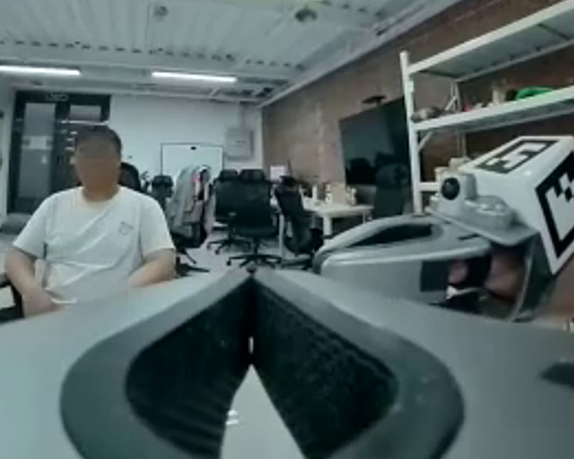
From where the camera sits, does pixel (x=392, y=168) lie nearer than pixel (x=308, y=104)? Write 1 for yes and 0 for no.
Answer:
1
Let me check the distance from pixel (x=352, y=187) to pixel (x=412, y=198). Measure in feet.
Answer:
4.1
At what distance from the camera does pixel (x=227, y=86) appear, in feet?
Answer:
15.7
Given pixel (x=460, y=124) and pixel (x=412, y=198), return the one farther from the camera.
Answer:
pixel (x=412, y=198)
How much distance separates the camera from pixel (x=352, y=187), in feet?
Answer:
12.2
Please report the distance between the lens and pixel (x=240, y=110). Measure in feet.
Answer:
16.9
